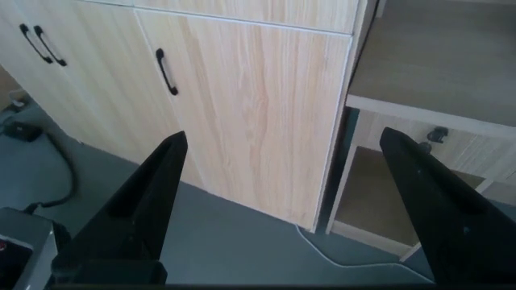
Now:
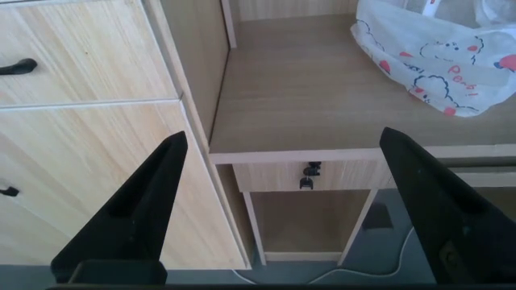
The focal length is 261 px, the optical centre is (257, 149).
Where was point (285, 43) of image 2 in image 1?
[431, 20]
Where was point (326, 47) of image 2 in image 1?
[477, 29]
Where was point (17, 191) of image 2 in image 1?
[177, 92]
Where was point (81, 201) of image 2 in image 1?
[215, 115]
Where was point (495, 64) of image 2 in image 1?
out of view
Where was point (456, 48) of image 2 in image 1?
out of view
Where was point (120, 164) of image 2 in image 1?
[266, 87]
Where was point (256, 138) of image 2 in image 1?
[393, 94]
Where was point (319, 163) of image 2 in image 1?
[447, 131]
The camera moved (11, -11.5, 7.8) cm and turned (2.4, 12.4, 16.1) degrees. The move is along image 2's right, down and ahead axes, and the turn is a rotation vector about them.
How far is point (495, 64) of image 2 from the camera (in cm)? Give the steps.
In image 1: out of view, so can't triangulate
Depth by eye ≈ 35.2 cm
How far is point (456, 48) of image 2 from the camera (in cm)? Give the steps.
In image 1: out of view, so can't triangulate
Depth by eye ≈ 37.0 cm
